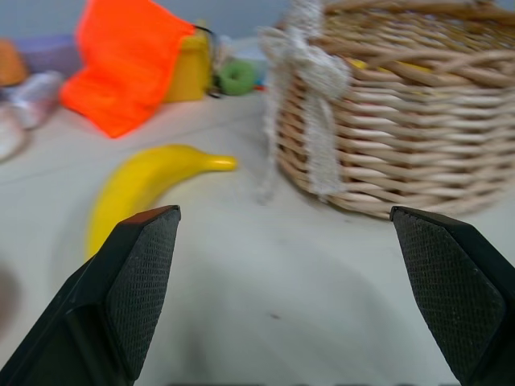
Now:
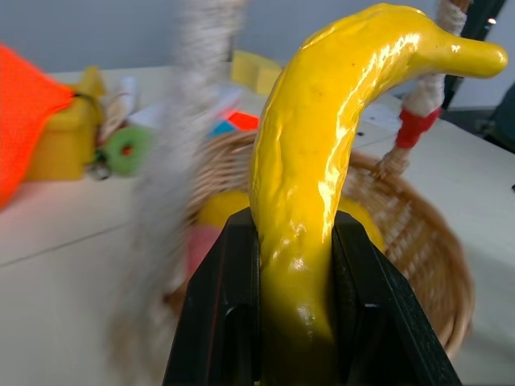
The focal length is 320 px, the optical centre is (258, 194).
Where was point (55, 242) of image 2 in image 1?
[193, 130]
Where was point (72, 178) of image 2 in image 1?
[196, 98]
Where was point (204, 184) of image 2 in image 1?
hidden
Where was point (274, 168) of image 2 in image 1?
out of view
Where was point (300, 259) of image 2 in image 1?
out of view
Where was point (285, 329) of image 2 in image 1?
out of view
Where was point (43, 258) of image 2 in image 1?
[187, 138]
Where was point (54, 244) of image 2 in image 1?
[192, 131]
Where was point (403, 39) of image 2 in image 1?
out of view
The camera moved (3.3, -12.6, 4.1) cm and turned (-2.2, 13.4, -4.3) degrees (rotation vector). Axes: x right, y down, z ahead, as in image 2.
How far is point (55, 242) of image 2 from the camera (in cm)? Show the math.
Match in image 1: (193, 130)
Lens distortion: small
Corrected for the turn = (193, 130) rotated by (2.2, -13.4, 4.3) degrees = (115, 103)
Disparity in y = 103 - 242 = -139 px
Pixels from centre = 103 - 194 = -91 px
Depth = (focal length * move down - pixels from centre * move ahead) / disparity = (320 * (-12.6) - (-91) * 4.1) / (-139) = (-4032 - (-373.1)) / (-139) = -3658.9 / (-139) = 26.3 cm
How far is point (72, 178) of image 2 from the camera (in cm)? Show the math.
Match in image 1: (196, 98)
Lens distortion: small
Corrected for the turn = (196, 98) rotated by (2.2, -13.4, 4.3) degrees = (121, 69)
Disparity in y = 69 - 178 = -109 px
Pixels from centre = 69 - 194 = -125 px
Depth = (focal length * move down - pixels from centre * move ahead) / disparity = (320 * (-12.6) - (-125) * 4.1) / (-109) = (-4032 - (-512.5)) / (-109) = -3519.5 / (-109) = 32.3 cm
